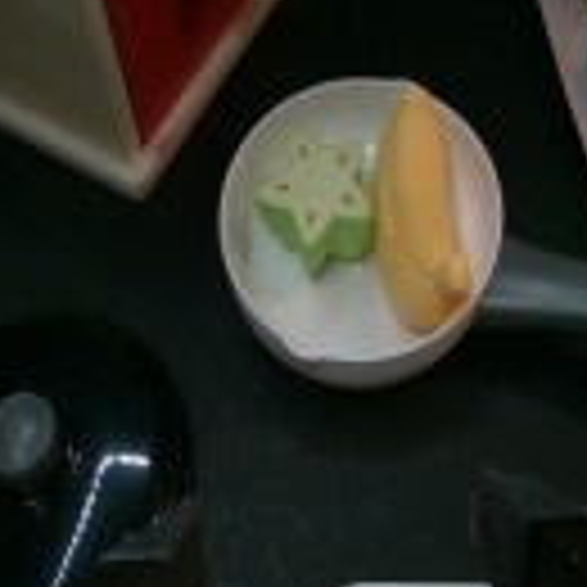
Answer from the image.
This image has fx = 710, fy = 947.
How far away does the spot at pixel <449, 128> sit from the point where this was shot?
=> ~32 cm
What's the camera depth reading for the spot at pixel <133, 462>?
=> ~27 cm
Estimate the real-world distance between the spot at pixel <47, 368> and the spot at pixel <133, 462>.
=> ~5 cm
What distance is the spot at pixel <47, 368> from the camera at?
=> ~29 cm
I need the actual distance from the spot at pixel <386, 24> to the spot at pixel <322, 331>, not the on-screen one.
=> ~16 cm
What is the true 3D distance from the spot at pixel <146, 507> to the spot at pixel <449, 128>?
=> ~18 cm
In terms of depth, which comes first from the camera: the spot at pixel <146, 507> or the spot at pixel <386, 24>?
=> the spot at pixel <146, 507>
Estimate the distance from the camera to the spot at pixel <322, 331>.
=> ~30 cm
